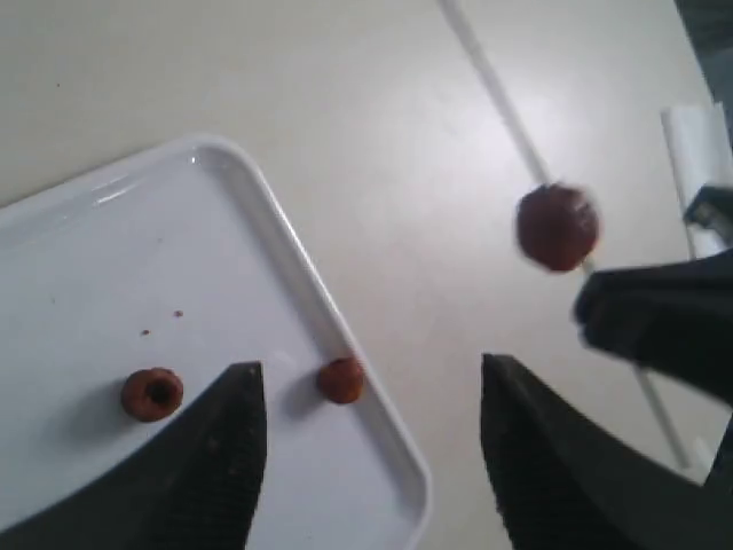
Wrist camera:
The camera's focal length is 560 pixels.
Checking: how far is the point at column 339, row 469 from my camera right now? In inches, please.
12.3 inches

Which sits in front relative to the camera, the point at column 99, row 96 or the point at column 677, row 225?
the point at column 99, row 96

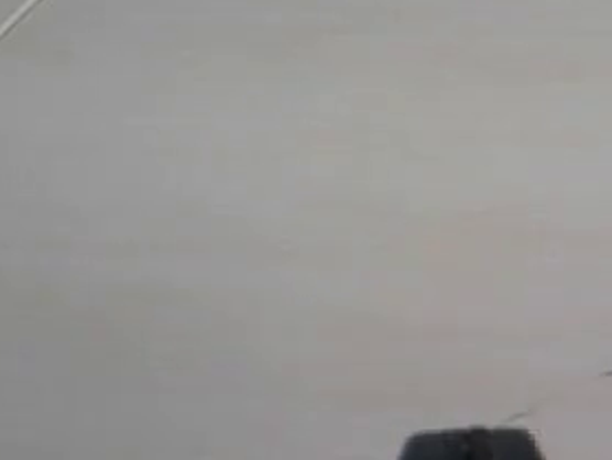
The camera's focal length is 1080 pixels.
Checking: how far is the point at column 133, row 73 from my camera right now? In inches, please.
23.0 inches

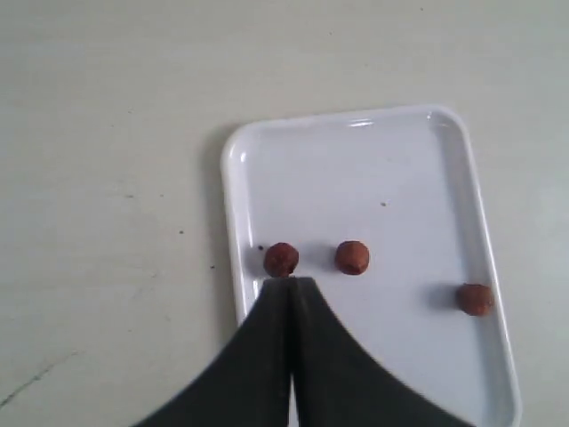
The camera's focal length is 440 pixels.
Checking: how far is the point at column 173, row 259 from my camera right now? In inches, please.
12.2 inches

